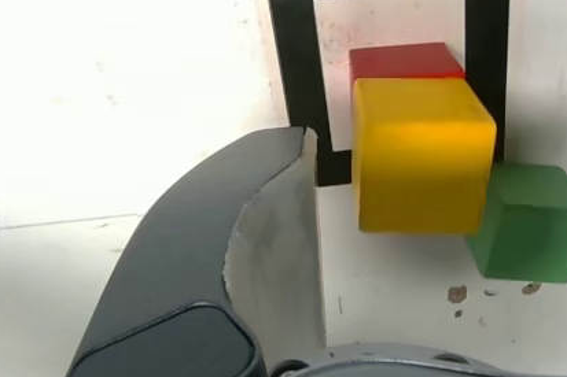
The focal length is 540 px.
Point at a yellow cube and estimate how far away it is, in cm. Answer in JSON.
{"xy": [424, 133], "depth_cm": 16.0}
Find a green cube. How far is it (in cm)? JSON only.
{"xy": [537, 224], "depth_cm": 22.3}
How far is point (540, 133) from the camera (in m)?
0.247
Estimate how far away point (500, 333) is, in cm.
30.8
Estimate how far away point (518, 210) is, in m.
0.221
